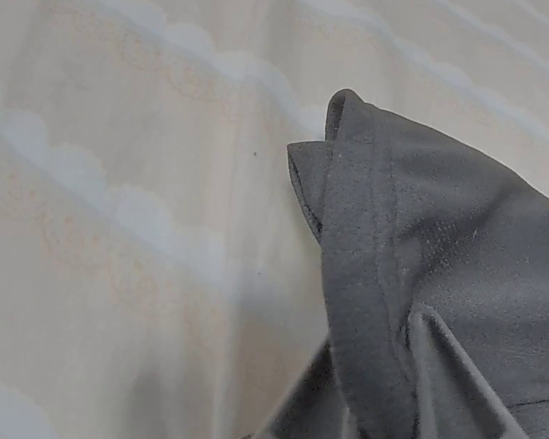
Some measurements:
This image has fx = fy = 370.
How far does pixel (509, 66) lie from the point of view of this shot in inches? 7.6
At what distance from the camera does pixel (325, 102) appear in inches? 6.2
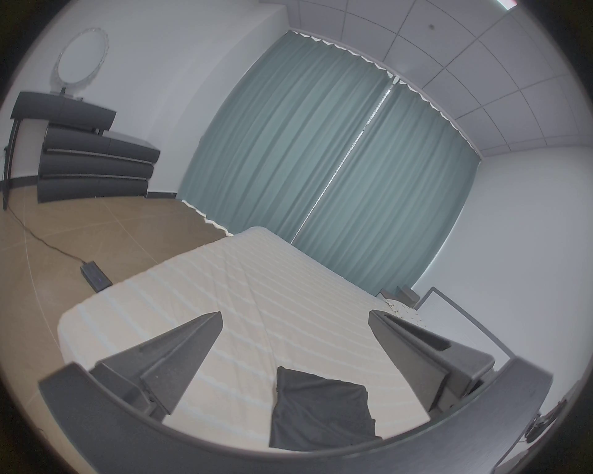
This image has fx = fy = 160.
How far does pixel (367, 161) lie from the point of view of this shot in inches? 60.1
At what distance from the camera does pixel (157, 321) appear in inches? 10.8
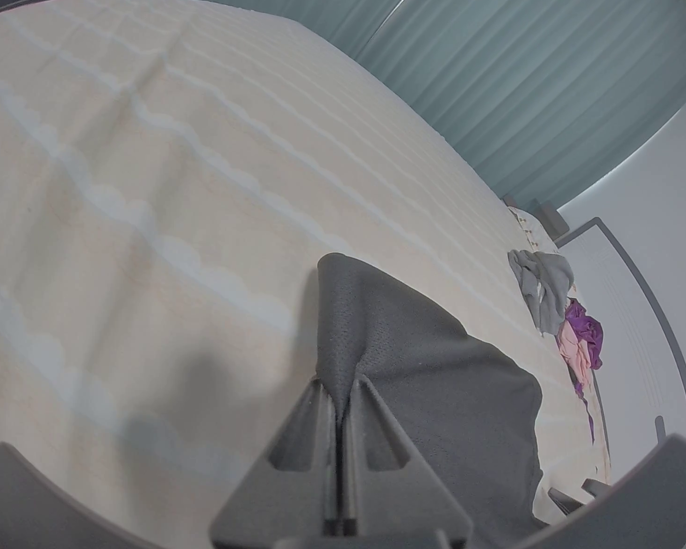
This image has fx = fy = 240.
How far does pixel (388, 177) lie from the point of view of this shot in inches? 12.1
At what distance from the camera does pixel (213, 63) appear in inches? 7.9
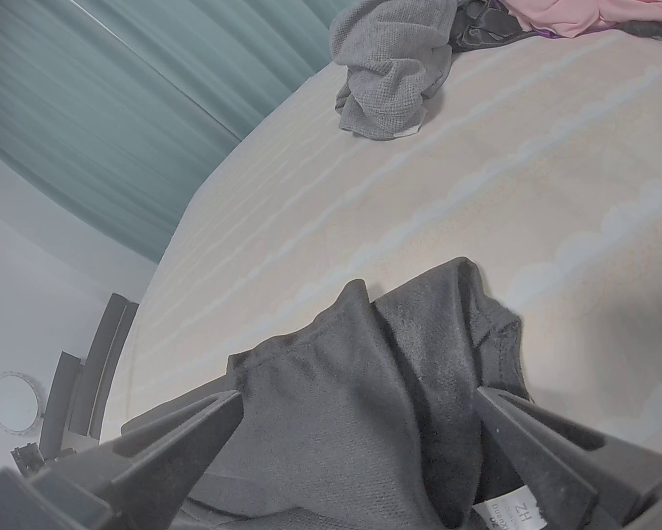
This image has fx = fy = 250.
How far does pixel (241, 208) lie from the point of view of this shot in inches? 18.0
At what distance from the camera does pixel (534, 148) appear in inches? 4.9
